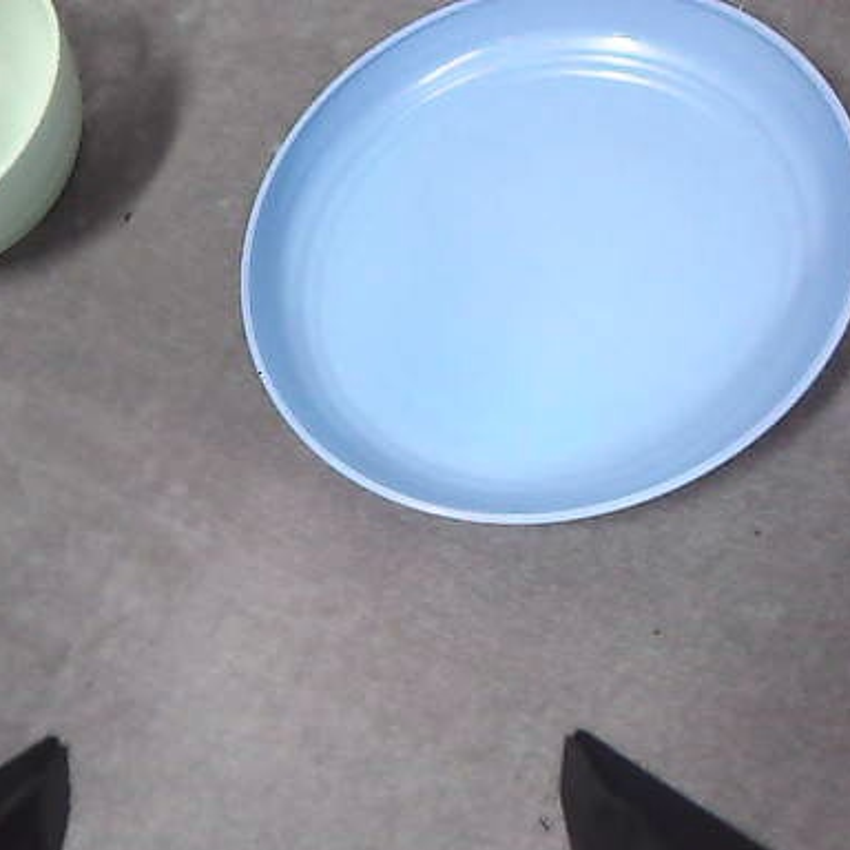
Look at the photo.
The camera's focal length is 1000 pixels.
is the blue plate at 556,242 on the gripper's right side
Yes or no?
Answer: Yes
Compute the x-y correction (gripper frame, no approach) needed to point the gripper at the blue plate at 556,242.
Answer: 8.6 centimeters to the right / 3.9 centimeters up
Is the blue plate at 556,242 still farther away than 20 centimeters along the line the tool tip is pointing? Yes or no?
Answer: Yes
